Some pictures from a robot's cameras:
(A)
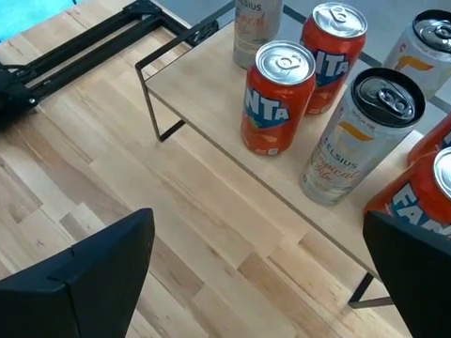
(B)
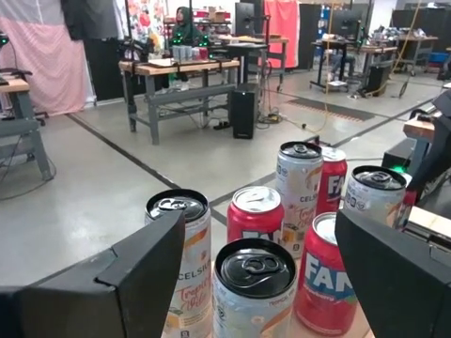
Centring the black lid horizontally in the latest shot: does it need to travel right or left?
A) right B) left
B) left

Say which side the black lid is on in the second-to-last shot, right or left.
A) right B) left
A) right

